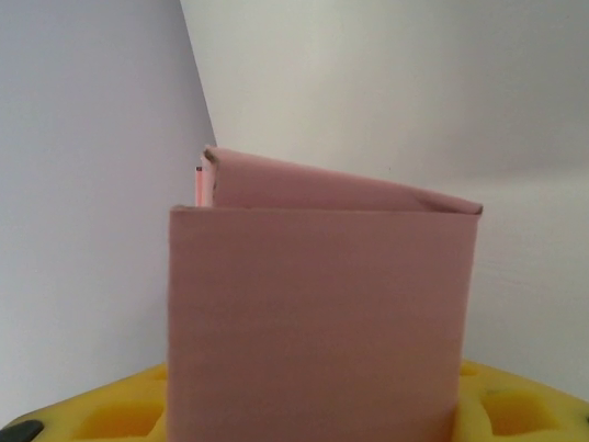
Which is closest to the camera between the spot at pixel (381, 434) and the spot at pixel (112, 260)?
The spot at pixel (381, 434)
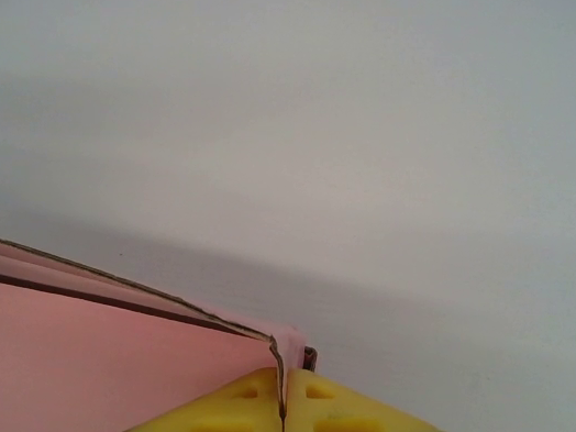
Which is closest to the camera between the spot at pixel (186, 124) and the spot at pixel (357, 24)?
The spot at pixel (186, 124)
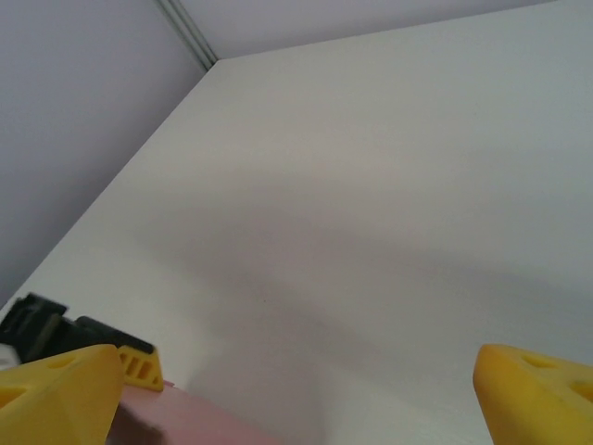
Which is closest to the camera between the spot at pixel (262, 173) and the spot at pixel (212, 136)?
The spot at pixel (262, 173)
